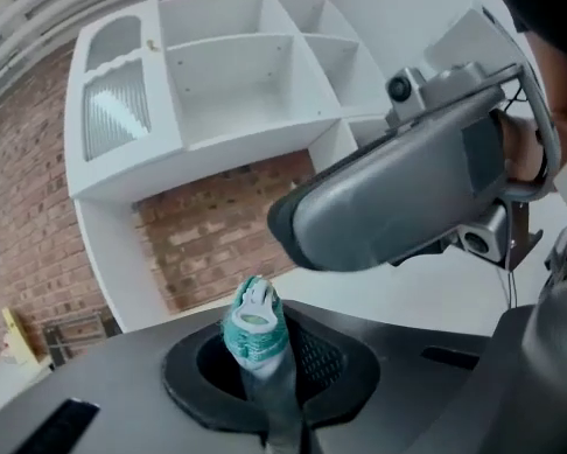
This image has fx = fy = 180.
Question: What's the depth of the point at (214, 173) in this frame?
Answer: 54.8 cm

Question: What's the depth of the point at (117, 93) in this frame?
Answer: 24.2 cm

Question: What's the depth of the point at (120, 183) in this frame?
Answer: 30.5 cm

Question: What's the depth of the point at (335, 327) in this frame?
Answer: 8.0 cm

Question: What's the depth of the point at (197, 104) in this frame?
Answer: 51.6 cm

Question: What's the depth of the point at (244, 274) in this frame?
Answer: 67.6 cm

